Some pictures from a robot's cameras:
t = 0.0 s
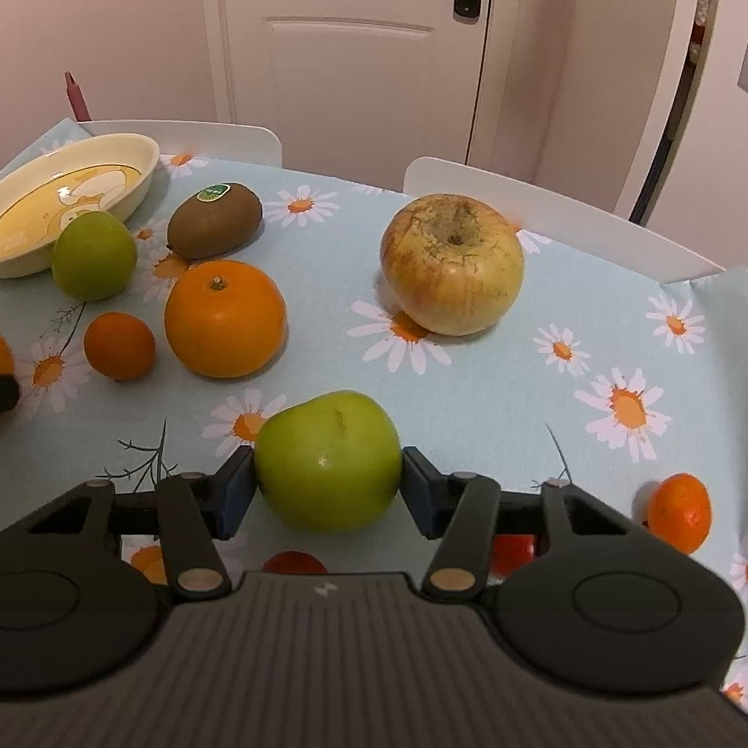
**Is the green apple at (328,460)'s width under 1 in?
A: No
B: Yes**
A: No

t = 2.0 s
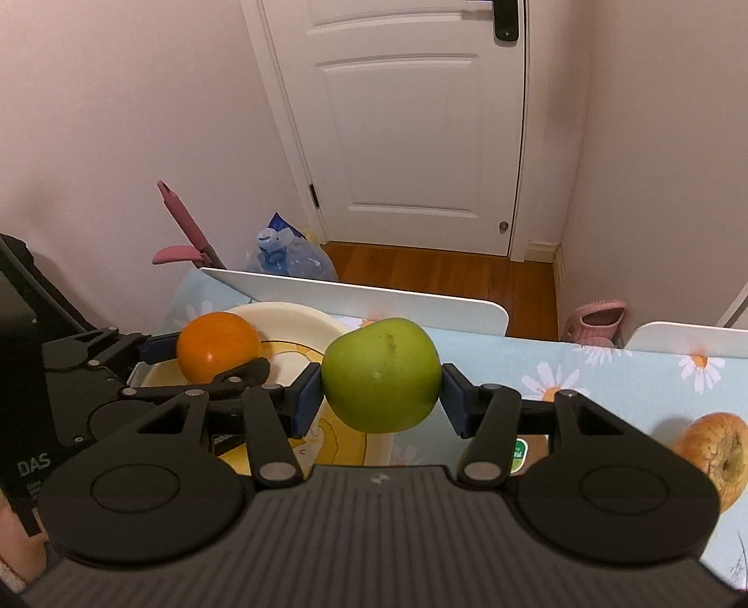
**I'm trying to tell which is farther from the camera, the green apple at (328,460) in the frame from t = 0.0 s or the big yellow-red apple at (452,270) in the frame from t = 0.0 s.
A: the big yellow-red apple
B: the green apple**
A: the big yellow-red apple

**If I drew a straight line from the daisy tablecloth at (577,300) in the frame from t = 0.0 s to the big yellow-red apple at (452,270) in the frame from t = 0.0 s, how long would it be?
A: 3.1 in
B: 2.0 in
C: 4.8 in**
C: 4.8 in

